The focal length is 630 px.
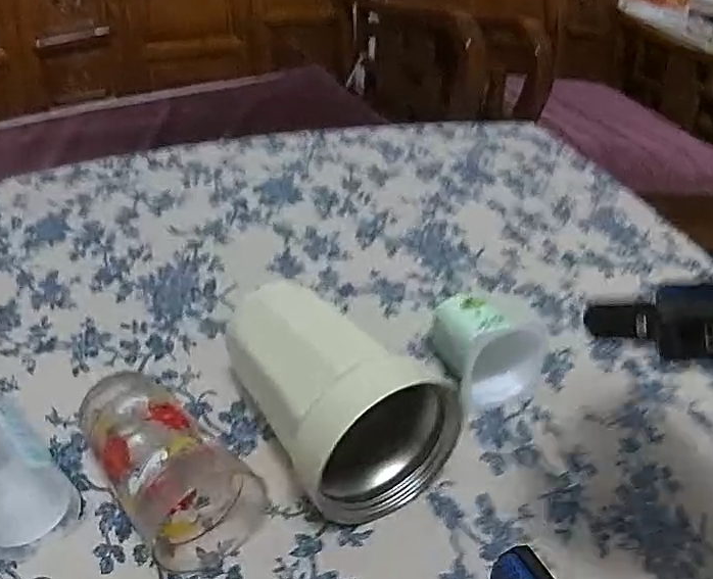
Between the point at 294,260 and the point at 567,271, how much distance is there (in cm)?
25.0

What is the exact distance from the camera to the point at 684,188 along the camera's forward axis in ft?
3.66

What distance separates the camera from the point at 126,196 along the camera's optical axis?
605 mm

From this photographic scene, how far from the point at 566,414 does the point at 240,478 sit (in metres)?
0.23

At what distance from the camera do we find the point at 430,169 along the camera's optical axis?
708mm

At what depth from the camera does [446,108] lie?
96.7 centimetres

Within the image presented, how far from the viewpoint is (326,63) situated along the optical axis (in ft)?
4.47

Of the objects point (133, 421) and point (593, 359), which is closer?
point (133, 421)

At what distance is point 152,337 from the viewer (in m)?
0.42

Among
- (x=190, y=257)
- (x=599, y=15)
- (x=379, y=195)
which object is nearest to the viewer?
(x=190, y=257)

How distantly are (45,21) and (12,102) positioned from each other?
0.615 feet

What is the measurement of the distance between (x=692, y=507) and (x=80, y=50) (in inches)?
51.03

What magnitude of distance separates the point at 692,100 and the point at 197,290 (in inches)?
55.05

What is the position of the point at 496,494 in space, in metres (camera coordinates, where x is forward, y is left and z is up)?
(0.349, -0.086, -0.117)

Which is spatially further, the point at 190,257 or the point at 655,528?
the point at 190,257

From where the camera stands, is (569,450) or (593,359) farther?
(593,359)

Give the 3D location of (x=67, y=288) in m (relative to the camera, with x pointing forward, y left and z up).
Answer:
(0.474, 0.233, 0.005)

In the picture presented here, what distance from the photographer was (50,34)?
44.26 inches

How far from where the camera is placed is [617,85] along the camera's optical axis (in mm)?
1592

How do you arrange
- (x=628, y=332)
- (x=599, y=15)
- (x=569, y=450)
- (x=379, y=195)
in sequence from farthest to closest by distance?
1. (x=599, y=15)
2. (x=379, y=195)
3. (x=569, y=450)
4. (x=628, y=332)

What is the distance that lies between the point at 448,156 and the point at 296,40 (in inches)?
29.04

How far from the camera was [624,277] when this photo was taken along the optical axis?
56.5 centimetres

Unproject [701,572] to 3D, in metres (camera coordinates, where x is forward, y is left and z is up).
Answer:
(0.312, -0.218, -0.157)
